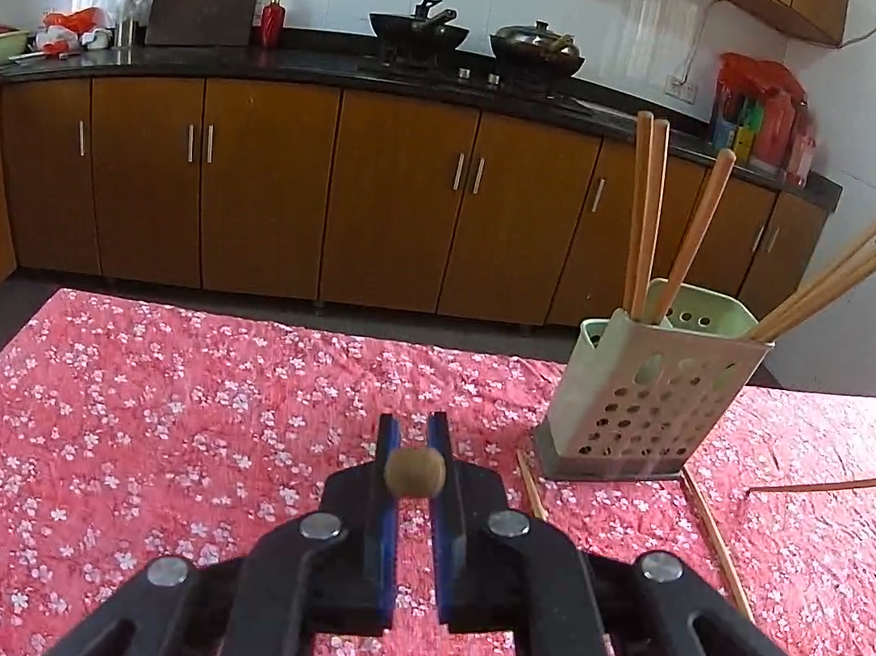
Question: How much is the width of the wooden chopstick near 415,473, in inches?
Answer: 0.5 in

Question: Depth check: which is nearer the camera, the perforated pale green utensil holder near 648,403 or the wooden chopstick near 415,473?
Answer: The wooden chopstick

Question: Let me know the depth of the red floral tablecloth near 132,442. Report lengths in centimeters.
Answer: 28.8 cm

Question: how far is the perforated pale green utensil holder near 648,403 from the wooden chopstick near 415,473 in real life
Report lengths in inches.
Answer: 10.4 in

